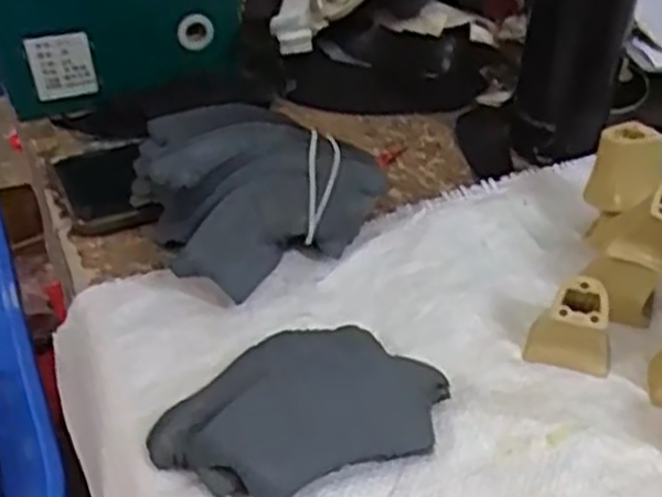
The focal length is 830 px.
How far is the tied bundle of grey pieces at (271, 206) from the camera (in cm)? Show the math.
Endpoints: (131, 193), (385, 193)
Actual size ≈ 14.4 cm
Size in the image = 385 - 131 = 254 px
Depth = focal length * actual size / size in the image = 830 * 14.4 / 254 = 47.1 cm
